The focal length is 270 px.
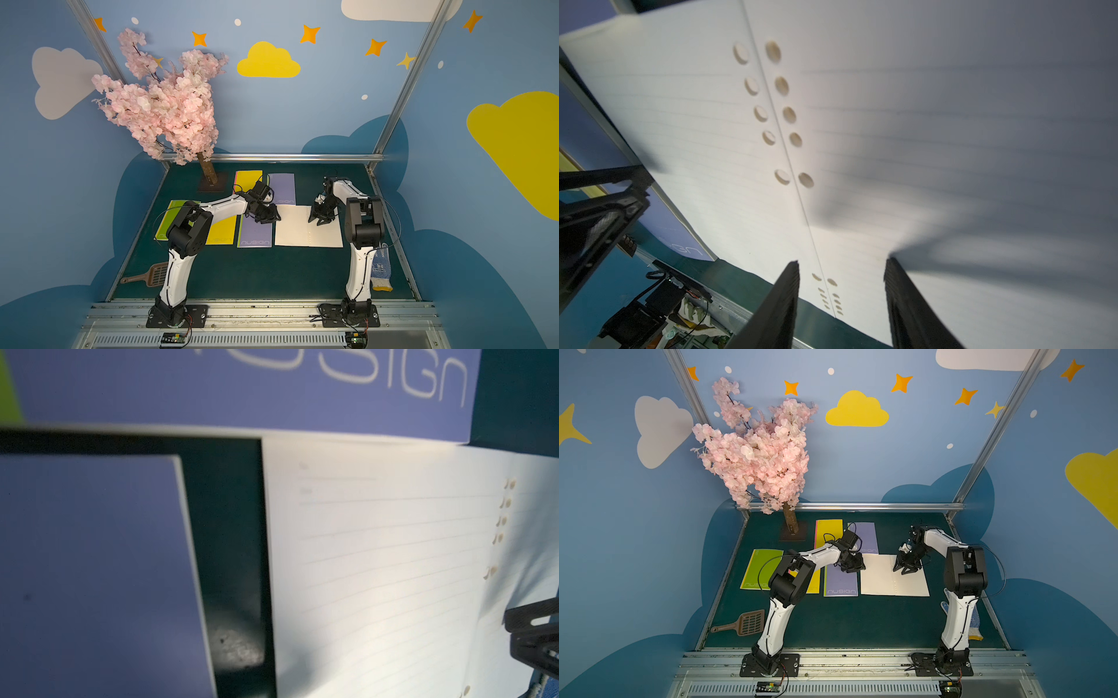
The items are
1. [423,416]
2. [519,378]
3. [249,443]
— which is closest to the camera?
[249,443]

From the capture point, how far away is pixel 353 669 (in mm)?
107

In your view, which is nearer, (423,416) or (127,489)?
(127,489)

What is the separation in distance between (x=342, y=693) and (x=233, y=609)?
65mm

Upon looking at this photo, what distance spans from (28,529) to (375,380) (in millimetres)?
94

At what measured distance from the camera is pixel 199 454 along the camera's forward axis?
0.234 feet

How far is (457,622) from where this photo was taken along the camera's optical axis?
145mm

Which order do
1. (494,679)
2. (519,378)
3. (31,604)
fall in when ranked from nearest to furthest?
(31,604)
(519,378)
(494,679)

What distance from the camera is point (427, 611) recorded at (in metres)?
0.127

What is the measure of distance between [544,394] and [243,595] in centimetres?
19.2

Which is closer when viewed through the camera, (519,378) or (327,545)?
(327,545)

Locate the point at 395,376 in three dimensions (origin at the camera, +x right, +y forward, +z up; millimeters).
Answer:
(38, 91, 43)

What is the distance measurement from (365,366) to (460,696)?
0.206 meters

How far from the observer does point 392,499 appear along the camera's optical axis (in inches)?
3.99

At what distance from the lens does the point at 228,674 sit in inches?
3.19

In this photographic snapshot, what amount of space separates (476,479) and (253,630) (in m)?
0.125

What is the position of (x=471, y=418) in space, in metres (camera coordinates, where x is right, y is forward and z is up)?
(0.082, 0.116, 0.041)

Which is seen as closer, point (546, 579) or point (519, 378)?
point (519, 378)

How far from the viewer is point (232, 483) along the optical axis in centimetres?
7.6

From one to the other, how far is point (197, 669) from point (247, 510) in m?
0.045

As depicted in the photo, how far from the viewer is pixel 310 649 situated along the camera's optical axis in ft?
0.307

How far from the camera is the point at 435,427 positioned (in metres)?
0.105

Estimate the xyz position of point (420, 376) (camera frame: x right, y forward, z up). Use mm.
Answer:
(49, 96, 46)
